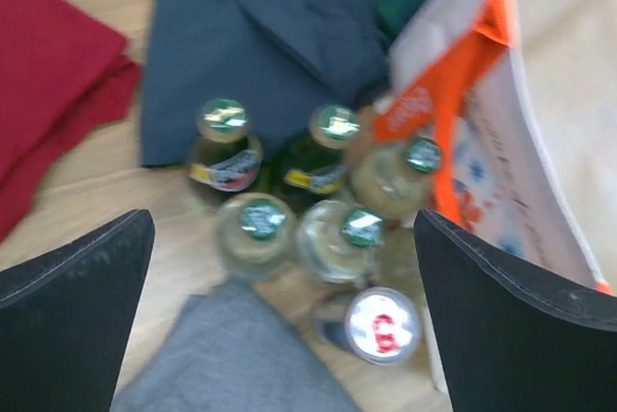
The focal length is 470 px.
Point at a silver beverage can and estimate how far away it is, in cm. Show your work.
Location: (374, 322)
Edges: (367, 290), (367, 359)
Span in the image = 359 - 290 = 69 px
Real span ≈ 4.6 cm
Distance from the camera = focal length · real span / span in the image = 470 · 4.6 / 69 = 31.3 cm
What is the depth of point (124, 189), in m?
0.453
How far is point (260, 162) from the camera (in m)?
0.369
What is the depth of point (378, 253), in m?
0.370
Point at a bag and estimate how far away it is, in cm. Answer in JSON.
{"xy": [566, 76], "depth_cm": 43.2}
